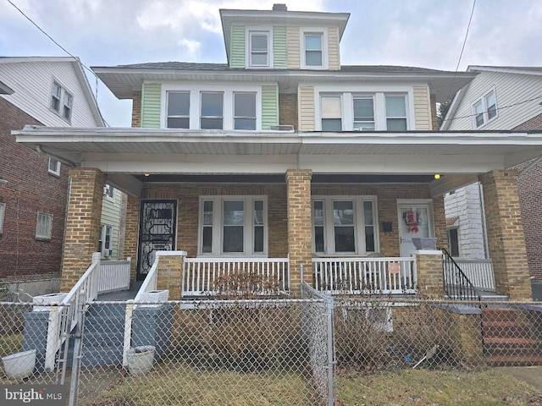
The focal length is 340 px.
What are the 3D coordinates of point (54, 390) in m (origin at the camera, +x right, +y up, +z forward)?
(-2.41, -2.09, 3.79)

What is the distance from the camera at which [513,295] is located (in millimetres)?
7070

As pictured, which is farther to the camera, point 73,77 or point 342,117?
point 73,77

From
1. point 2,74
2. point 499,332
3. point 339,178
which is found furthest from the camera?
point 2,74

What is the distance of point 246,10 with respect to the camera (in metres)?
10.7

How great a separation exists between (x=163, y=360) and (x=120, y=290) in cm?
401

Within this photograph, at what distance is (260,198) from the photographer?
9.90 m

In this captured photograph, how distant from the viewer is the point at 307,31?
11.0 meters

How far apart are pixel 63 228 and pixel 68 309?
13.0 metres

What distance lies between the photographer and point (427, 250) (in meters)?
7.22

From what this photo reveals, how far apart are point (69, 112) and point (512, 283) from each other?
17679mm

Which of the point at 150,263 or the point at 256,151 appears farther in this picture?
the point at 150,263

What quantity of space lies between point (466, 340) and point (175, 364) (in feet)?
16.1

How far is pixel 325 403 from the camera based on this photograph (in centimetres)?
385

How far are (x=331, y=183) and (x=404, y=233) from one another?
2.65 m

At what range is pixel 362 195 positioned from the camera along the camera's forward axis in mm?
10016

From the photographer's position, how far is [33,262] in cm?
1277

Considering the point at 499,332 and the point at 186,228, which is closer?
the point at 499,332

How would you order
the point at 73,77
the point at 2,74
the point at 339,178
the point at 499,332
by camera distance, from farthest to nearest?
the point at 73,77 > the point at 2,74 > the point at 339,178 > the point at 499,332

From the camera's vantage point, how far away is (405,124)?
9820 millimetres

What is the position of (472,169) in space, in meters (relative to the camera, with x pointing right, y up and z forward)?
(4.50, 0.75, 7.58)

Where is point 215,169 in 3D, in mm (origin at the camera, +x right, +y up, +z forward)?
(-1221, 736, 7484)

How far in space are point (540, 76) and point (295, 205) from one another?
11.9 metres
